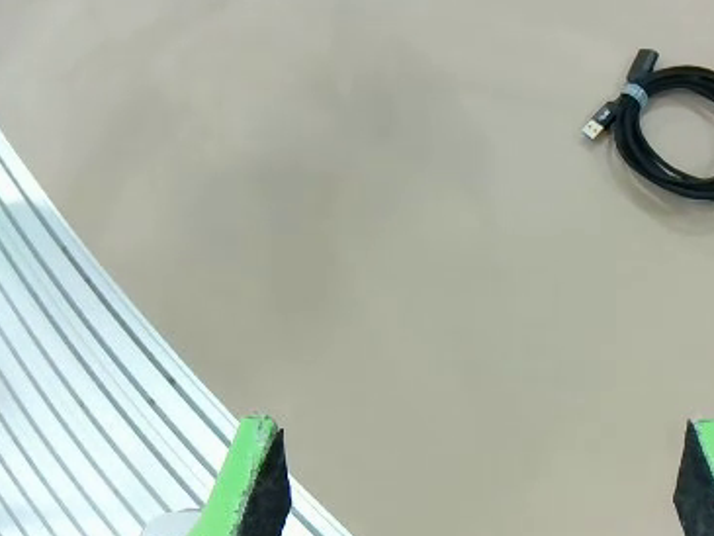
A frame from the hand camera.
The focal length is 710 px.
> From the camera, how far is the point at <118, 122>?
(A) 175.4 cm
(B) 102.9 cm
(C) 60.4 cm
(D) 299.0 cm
C
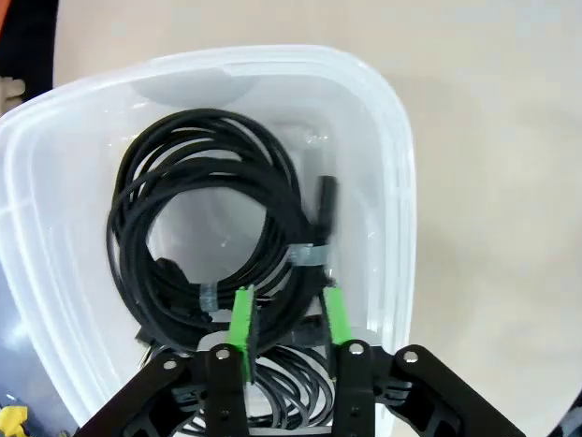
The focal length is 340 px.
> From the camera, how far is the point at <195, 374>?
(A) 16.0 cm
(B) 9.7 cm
B
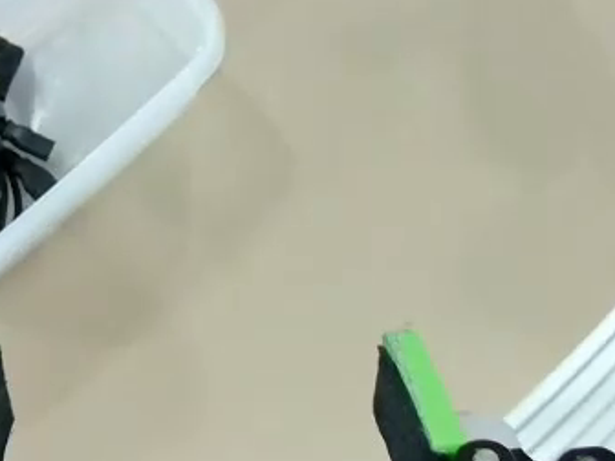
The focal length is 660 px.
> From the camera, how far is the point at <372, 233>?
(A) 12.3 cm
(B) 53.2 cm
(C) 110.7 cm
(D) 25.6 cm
B
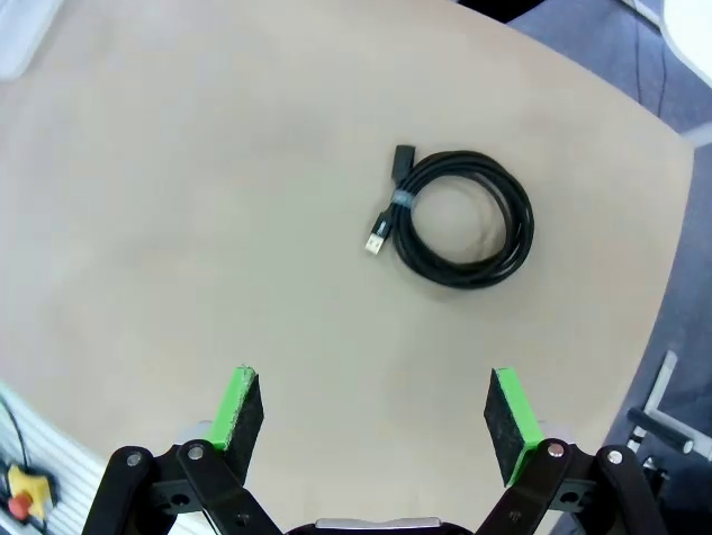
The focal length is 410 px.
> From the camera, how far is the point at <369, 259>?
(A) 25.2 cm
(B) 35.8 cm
B
